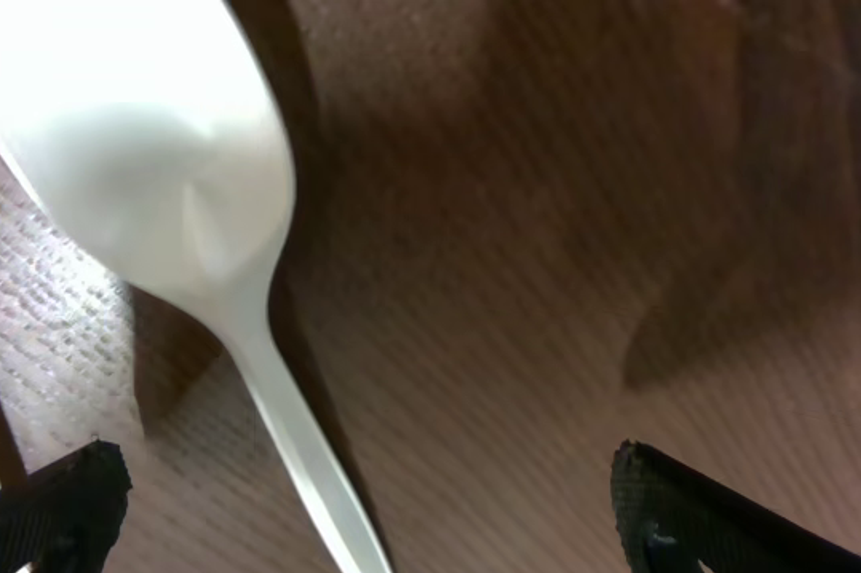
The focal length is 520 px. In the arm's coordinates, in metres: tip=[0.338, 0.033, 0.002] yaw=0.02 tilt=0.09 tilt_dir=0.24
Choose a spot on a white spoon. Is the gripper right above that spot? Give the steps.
White spoon: pixel (115, 88)
Where the gripper would land: (353, 422)
Offset right in the image ≈ -0.035 m
Offset up in the image ≈ 0.066 m
Image right, in the arm's axes = (cos(yaw), sin(yaw)) = (cos(0.02), sin(0.02)) = (1.000, 0.020)
Image up, in the arm's axes = (-sin(yaw), cos(yaw)) = (-0.020, 1.000)
Move = offset right × image right + offset up × image up = -0.035 × (1.000, 0.020) + 0.066 × (-0.020, 1.000) = (-0.036, 0.065) m
Goal = tip + move = (0.338, 0.033) + (-0.036, 0.065) = (0.302, 0.098) m
Length of the move = √((-0.036)² + 0.065²) = 0.074 m
Lined up (within 0.02 m)? 0.074 ≥ 0.02, so no
